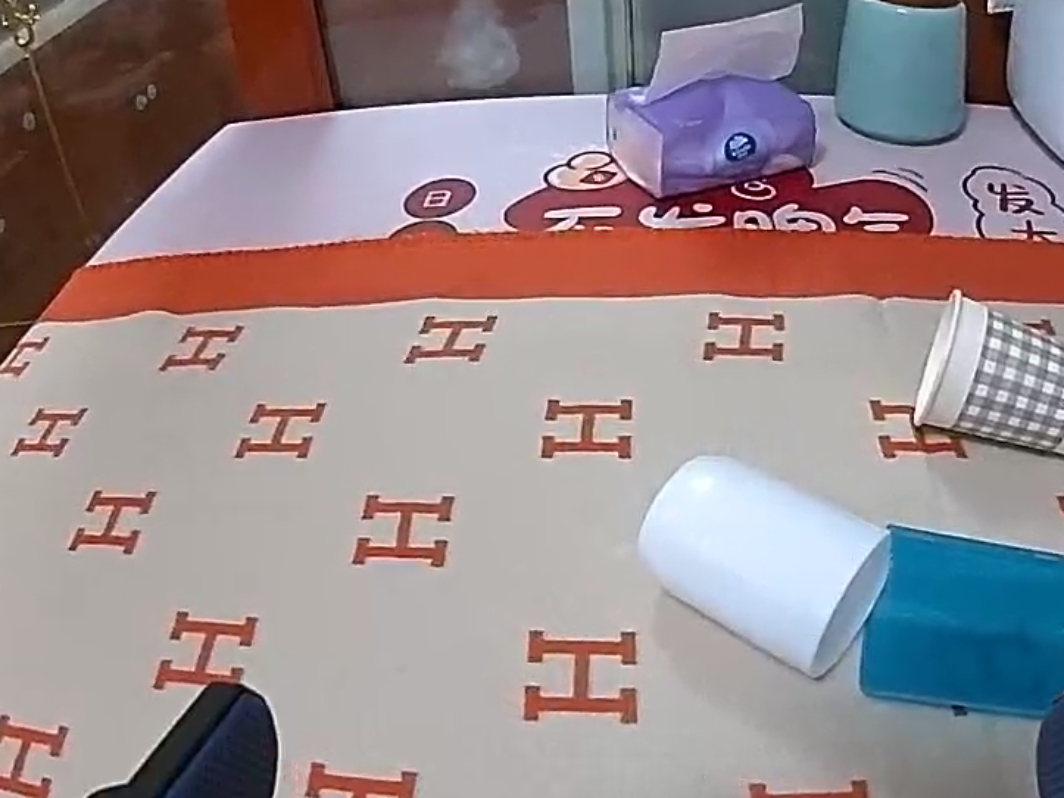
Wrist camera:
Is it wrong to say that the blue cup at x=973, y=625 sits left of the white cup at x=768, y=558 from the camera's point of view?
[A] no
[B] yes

[B]

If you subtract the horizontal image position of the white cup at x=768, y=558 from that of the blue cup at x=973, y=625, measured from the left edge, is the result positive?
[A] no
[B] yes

[B]

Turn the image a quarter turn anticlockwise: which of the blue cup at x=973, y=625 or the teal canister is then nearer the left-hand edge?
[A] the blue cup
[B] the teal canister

[B]

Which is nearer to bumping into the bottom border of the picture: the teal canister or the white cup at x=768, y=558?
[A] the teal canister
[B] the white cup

[B]

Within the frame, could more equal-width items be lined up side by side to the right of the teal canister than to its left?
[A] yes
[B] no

[B]

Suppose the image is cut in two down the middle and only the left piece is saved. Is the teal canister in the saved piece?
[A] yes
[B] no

[B]

